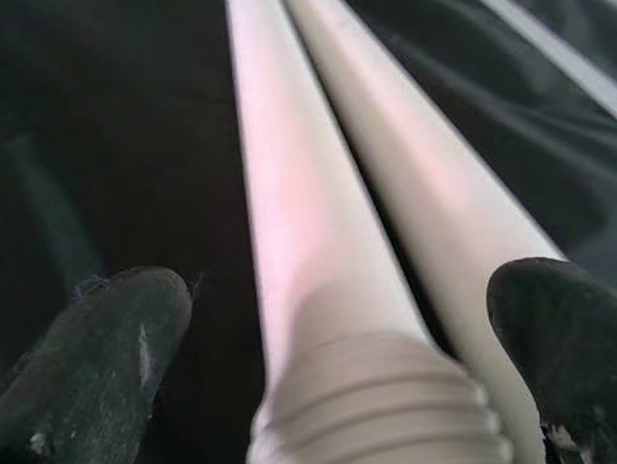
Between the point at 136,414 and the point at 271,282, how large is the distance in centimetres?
5.8

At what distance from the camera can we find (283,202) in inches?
5.73

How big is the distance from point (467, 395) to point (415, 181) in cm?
7.4

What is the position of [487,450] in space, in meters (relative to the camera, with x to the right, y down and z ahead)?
(0.031, 0.037, 0.091)

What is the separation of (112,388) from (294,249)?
7.0 centimetres

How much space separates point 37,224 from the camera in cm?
18.6

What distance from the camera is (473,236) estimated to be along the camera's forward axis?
0.447ft

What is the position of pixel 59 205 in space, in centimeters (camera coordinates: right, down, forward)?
(-9.3, -1.0, 19.4)

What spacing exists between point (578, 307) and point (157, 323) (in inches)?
2.48

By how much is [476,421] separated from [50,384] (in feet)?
0.23

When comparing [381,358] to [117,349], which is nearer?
[117,349]

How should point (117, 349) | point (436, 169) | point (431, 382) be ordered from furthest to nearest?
point (436, 169) → point (431, 382) → point (117, 349)

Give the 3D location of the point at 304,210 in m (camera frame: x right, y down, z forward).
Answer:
(-0.001, -0.006, 0.141)

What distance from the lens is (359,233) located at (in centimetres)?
13.6

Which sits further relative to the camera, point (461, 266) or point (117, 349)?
point (461, 266)

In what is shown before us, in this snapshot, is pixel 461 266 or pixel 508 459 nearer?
pixel 508 459

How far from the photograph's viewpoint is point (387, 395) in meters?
0.10

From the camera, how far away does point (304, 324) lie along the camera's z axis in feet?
0.38

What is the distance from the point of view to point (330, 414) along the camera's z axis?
0.10 m

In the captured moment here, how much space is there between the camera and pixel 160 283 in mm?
87

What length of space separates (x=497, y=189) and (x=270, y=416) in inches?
3.64

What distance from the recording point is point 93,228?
7.34 inches

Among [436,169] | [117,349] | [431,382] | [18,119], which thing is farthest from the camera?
[18,119]
